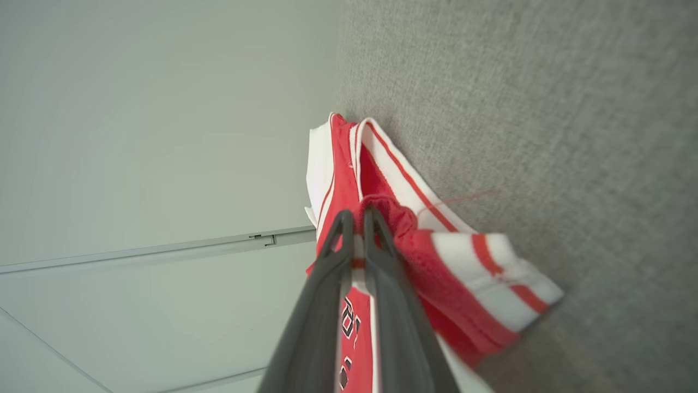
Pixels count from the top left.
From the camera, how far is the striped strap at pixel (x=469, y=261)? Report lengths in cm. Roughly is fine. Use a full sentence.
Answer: The striped strap at pixel (x=469, y=261) lies at roughly 8 centimeters from the camera.
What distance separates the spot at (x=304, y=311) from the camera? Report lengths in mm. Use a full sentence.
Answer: The depth of the spot at (x=304, y=311) is 62 millimeters.
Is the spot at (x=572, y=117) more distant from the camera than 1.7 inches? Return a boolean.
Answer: true
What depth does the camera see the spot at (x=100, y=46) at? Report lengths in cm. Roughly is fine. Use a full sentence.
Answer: Looking through the camera, the spot at (x=100, y=46) is about 41 centimeters away.
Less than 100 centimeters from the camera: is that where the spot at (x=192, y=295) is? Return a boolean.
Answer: true
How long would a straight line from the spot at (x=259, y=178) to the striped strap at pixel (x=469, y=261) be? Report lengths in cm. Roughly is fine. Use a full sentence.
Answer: In the real scene, the spot at (x=259, y=178) and the striped strap at pixel (x=469, y=261) are separated by 63 centimeters, point to point.
